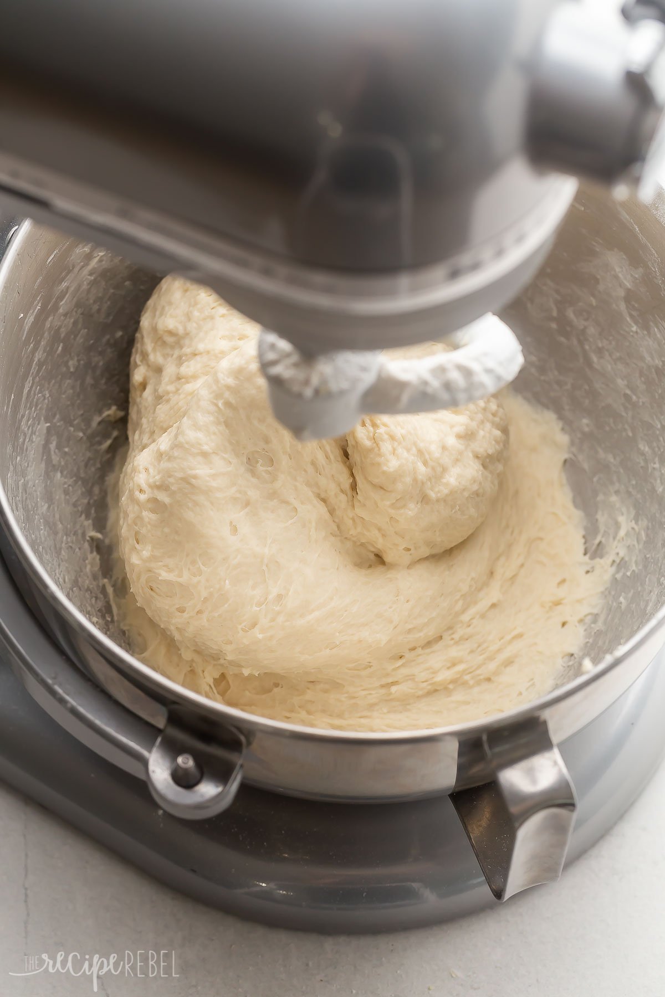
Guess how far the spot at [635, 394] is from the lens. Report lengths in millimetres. about 495 mm
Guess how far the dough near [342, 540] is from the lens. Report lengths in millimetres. about 486 mm
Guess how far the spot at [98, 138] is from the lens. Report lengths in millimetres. about 280 mm
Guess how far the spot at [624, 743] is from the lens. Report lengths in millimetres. about 470 mm
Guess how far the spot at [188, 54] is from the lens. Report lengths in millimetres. about 270 mm
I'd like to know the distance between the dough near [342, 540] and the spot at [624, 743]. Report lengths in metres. about 0.123 m
